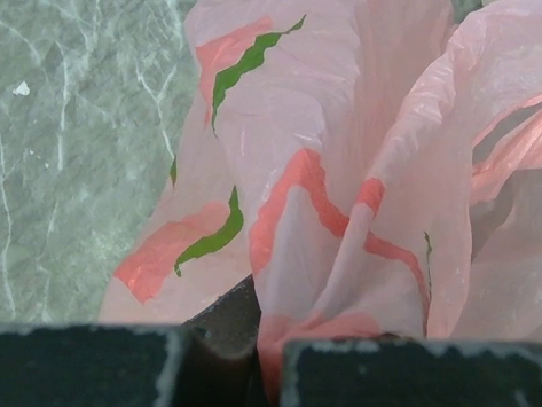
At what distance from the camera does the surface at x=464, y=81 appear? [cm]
It's about 14 centimeters away.
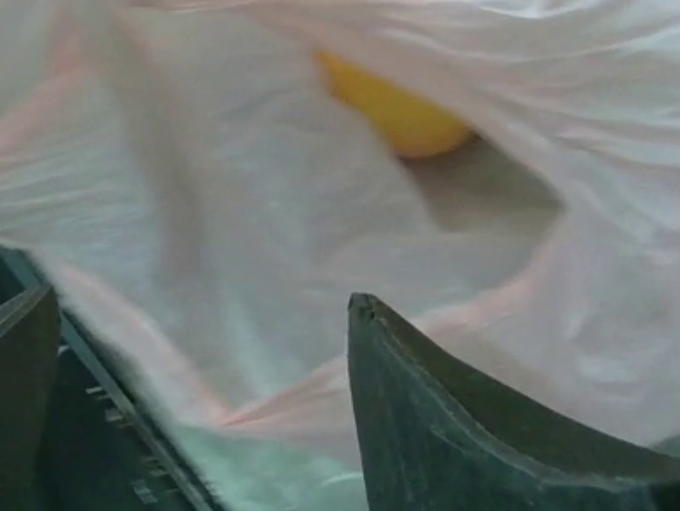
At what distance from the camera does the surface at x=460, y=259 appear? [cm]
It's about 28 centimeters away.
